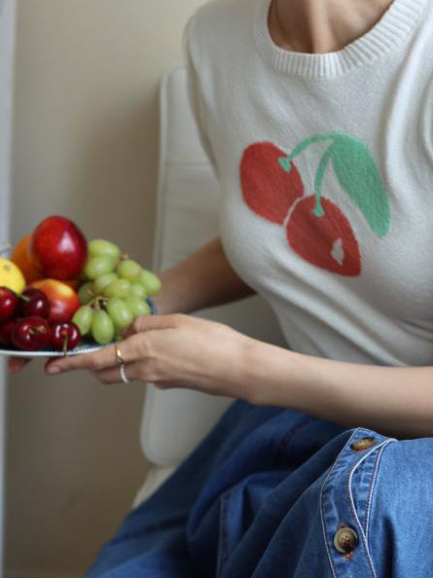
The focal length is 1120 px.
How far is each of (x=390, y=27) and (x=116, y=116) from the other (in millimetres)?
695

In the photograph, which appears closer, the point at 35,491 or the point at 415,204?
the point at 415,204

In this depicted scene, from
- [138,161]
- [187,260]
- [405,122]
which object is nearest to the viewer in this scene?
[405,122]

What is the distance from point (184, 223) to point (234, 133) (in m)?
0.27

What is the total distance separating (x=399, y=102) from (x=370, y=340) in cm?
29

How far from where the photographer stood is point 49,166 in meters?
1.86

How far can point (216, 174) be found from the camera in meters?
1.58

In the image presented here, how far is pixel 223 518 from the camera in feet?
4.04

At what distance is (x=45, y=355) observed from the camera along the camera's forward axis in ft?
3.96

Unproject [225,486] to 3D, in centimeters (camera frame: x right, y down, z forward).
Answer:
(1, 23, 130)

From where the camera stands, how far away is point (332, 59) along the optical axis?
1.27m

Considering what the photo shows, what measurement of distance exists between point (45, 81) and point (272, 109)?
0.61 meters

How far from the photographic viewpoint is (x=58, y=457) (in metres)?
1.98

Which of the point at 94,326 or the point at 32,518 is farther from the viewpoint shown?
the point at 32,518

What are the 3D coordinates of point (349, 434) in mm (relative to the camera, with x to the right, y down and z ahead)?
(125, 136, 1053)

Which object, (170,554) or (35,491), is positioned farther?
(35,491)

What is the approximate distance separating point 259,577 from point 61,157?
0.95 m

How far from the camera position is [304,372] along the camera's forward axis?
3.94 feet

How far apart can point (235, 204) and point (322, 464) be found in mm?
429

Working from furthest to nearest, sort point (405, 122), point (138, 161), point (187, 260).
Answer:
point (138, 161), point (187, 260), point (405, 122)

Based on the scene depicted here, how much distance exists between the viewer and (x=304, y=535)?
1.05m

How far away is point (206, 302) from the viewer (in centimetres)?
155

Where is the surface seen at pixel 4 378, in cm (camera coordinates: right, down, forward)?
(-34, 14, 182)
